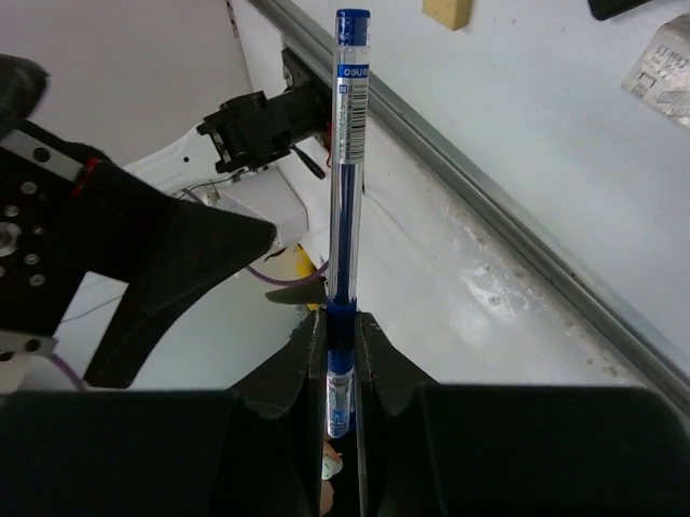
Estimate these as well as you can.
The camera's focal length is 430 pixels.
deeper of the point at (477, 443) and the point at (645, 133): the point at (645, 133)
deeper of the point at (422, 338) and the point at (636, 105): the point at (422, 338)
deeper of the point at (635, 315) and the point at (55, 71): the point at (55, 71)
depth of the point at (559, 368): 0.357 m
